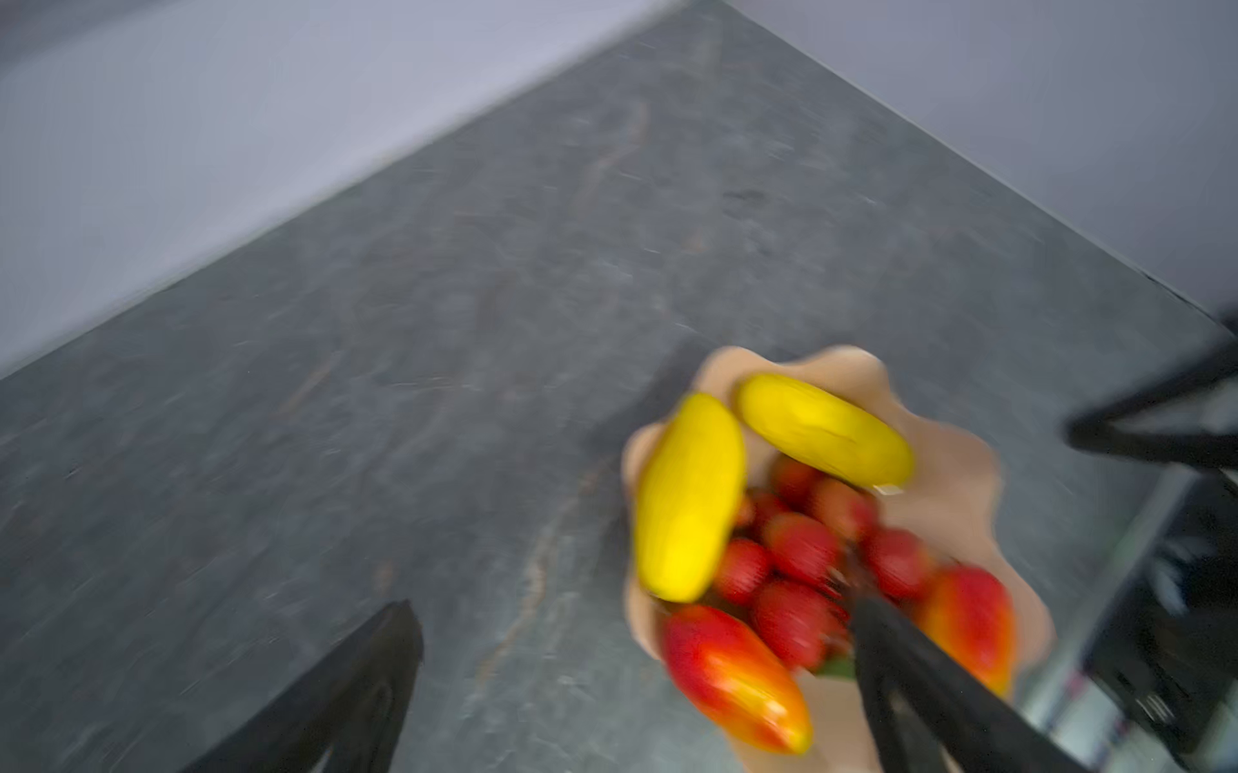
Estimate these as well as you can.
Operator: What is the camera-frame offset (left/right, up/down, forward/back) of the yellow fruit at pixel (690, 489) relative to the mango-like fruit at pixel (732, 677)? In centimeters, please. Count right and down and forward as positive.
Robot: -1.5, -7.8, 4.0
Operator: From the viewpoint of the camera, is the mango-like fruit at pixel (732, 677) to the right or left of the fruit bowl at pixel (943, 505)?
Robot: left
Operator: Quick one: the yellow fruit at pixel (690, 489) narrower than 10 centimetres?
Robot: yes
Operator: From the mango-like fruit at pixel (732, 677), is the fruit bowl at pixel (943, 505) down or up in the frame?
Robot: up
